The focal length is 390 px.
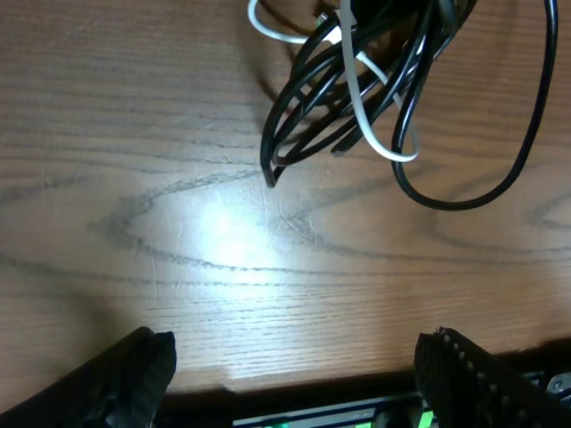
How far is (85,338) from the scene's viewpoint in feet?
0.892

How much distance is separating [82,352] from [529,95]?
35.2 cm

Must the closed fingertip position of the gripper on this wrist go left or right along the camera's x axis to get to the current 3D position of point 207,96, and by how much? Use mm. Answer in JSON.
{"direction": "left", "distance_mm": 44}

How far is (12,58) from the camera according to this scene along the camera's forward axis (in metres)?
0.186

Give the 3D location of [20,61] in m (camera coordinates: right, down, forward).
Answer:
(-0.127, -0.073, 0.187)

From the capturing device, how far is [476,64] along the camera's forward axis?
8.98 inches

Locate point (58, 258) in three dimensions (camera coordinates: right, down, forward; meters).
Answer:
(-0.139, 0.027, 0.240)

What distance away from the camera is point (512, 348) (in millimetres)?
370

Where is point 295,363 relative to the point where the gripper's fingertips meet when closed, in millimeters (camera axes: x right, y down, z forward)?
(7, 91, 228)

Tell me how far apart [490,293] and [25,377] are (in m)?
0.369

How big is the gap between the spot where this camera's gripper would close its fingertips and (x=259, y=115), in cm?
15.5

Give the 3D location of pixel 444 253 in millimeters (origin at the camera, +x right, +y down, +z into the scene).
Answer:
(123, 31, 295)

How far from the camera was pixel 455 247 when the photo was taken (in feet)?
0.967

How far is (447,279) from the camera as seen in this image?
30.9 cm

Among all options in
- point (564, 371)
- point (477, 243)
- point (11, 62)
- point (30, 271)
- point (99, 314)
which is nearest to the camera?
point (11, 62)

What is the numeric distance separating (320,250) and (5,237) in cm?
19.3

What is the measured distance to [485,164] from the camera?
26.3 cm

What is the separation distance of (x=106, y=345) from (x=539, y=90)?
1.095 ft

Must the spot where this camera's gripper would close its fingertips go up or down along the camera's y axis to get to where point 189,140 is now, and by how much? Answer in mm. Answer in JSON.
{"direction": "up", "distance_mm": 75}

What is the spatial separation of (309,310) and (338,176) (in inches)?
4.40

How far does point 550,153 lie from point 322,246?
176 mm

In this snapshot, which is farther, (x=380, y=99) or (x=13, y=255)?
(x=13, y=255)

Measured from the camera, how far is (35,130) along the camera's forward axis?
0.203 metres

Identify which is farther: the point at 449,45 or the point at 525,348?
the point at 525,348

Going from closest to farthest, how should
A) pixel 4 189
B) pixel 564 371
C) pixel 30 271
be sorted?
pixel 4 189
pixel 30 271
pixel 564 371

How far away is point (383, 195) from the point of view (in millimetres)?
260

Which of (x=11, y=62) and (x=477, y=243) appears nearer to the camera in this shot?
(x=11, y=62)
